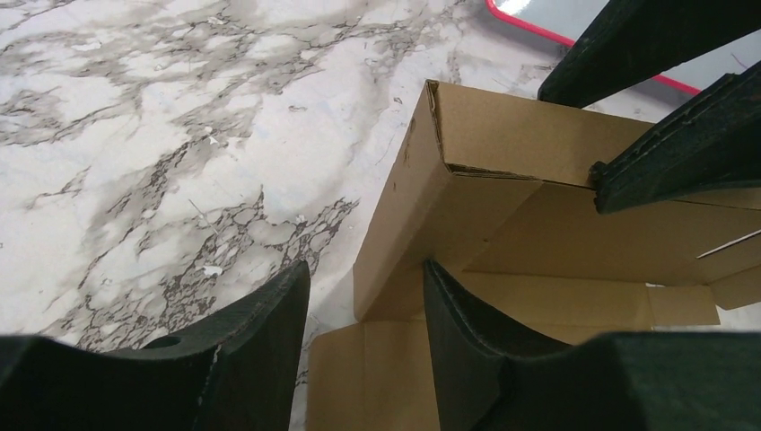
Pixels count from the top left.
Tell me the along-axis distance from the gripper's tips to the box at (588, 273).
31 mm.
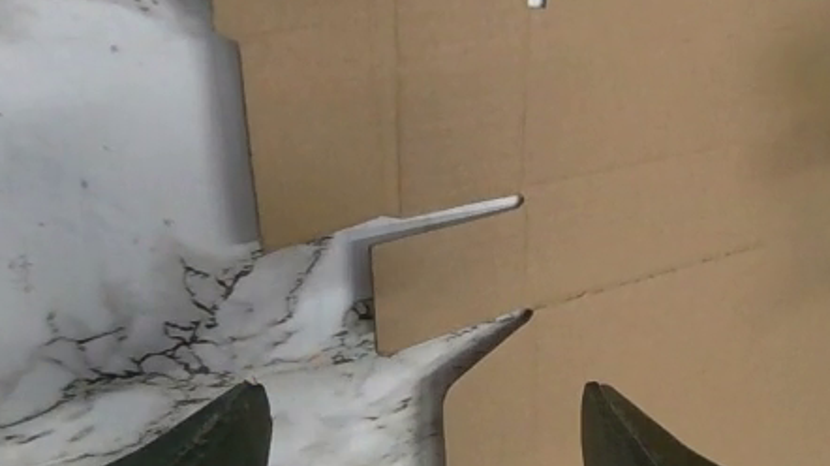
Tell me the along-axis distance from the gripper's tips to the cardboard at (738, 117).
88 mm.
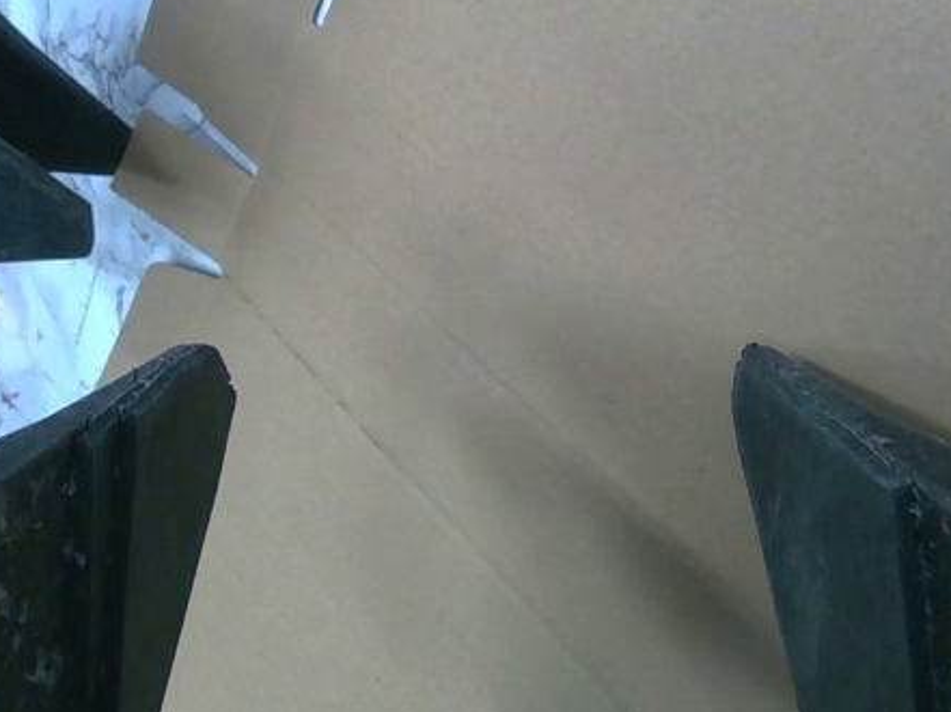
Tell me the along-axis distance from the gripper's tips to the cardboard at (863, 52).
35 mm.
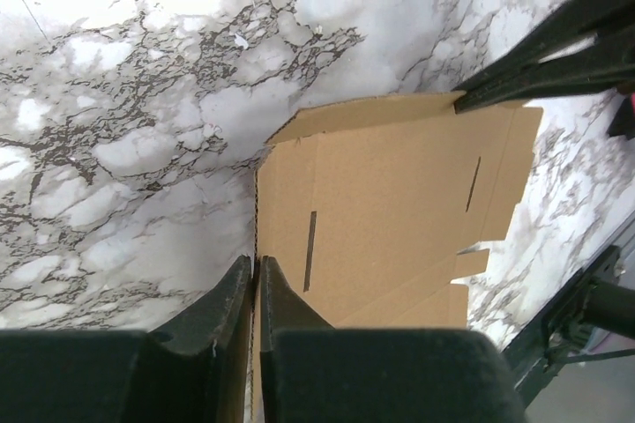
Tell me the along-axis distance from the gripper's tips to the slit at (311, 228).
51 mm.
